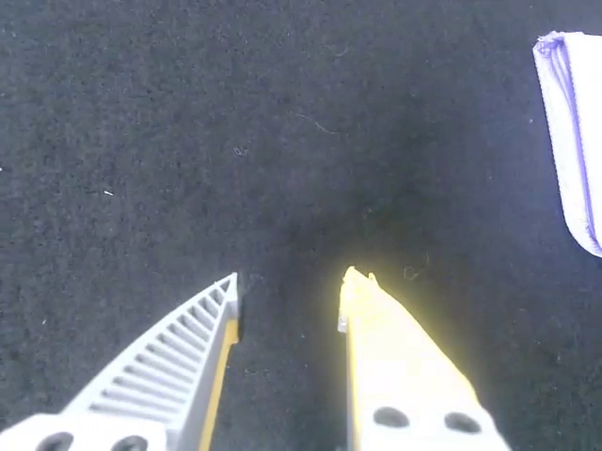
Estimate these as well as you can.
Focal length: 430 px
Give the depth of pixel (388,420) relative to the camera.
A: 40 mm
B: 78 mm
C: 21 mm
B
Please estimate how far pixel (580,56) lies from the pouch at (574,141).
A: 22 mm
B: 46 mm
C: 10 mm
B
Note to self: check how much farther the pouch at (574,141) is from the camera than pixel (183,331).
A: 179 mm
B: 275 mm
C: 116 mm
D: 424 mm
C
Determine whether pixel (573,184) is positioned at a distance of less than 500 mm from the camera.
A: No
B: Yes
B
Looking at this photo, what's the depth of pixel (421,381)?
A: 183 mm
B: 86 mm
B
